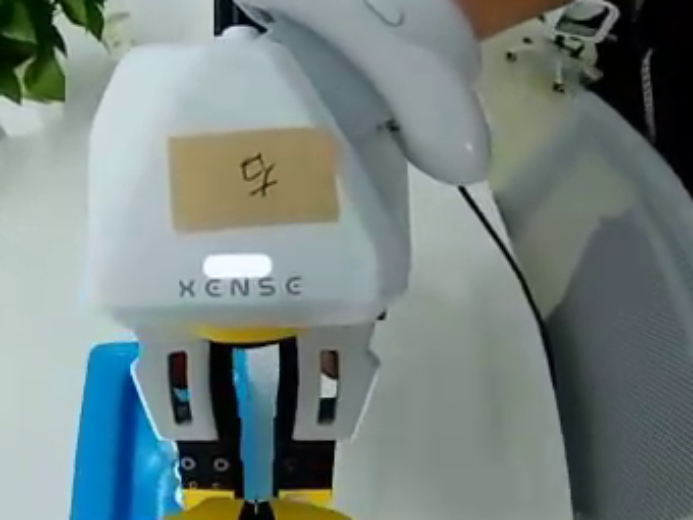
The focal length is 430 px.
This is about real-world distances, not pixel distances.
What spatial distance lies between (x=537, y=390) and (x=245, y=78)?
35.1cm

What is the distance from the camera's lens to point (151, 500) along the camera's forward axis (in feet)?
0.858

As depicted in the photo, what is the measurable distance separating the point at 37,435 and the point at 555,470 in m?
0.443

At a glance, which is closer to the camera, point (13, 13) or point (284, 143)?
point (284, 143)

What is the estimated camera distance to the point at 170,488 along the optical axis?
26.9 cm

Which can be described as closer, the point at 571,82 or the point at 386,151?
the point at 386,151

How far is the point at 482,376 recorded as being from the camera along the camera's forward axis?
0.338 meters

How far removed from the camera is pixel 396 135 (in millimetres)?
79

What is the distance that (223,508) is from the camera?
9.6 cm

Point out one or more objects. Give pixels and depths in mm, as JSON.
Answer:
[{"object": "container", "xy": [113, 468], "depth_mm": 267}]

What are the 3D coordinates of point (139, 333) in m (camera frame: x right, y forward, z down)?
(-0.067, 0.128, 0.024)

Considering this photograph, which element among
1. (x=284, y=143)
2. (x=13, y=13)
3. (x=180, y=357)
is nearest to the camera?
(x=284, y=143)

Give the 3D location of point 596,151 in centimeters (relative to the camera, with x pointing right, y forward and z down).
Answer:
(24.2, 35.4, -10.6)

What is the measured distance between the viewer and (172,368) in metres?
0.133

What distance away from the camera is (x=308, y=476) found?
0.471ft

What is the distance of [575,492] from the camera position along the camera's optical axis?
0.313m

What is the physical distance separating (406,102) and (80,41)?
0.998 m
